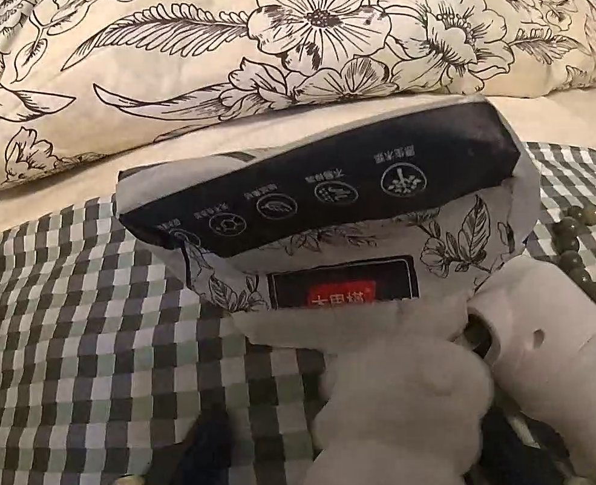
The scene depth at the surface at <226, 399> is 116 millimetres.
distance from the surface at <470, 421> to the surface at <226, 399> is roughly 79 millimetres
The vector from the surface at <75, 362> to the surface at <155, 157> has a length of 160 millimetres.
The estimated depth of the surface at <155, 157> from the camera is 250 millimetres.
The surface at <470, 421> is at a depth of 72 millimetres.
Seen from the camera, of the surface at <75, 362> and the surface at <189, 94> the further one is the surface at <189, 94>.
The camera sees the surface at <533, 284> at a depth of 95 millimetres.
Measured from the camera, the surface at <328, 169> is 82 millimetres away.
